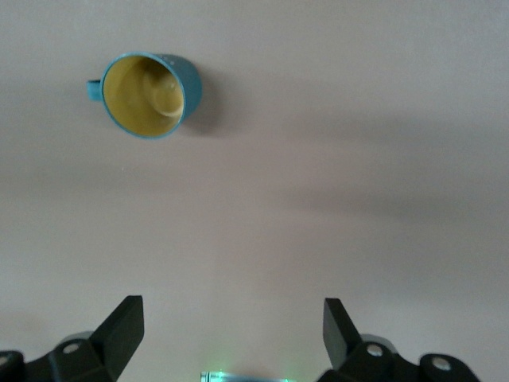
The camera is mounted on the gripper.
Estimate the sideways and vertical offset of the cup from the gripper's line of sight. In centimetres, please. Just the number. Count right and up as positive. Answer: (-12.1, 15.9)
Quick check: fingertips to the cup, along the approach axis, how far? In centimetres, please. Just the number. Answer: 24.1
